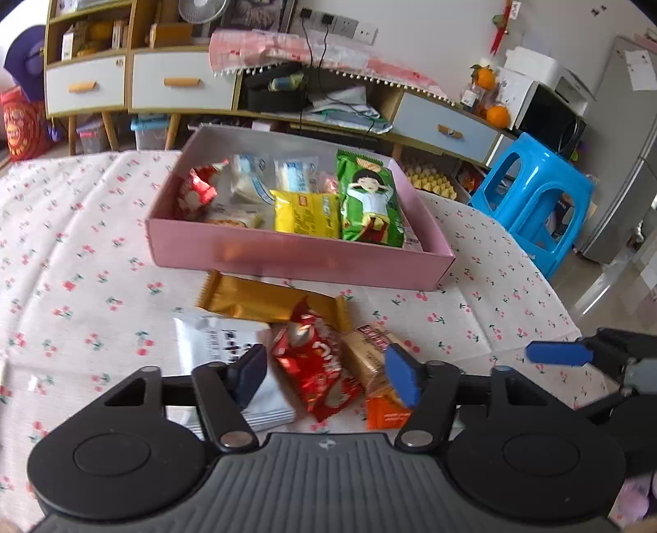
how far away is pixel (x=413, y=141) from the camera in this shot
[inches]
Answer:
39.9 in.
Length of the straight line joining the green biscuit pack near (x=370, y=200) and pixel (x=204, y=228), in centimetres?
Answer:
12.8 cm.
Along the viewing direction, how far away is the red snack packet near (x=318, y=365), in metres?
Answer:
0.168 m.
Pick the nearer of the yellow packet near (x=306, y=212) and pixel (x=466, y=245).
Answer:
The yellow packet near (x=306, y=212).
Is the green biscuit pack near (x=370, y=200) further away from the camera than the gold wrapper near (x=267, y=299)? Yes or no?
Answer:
Yes.
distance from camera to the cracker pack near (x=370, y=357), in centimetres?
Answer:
17.8 cm.
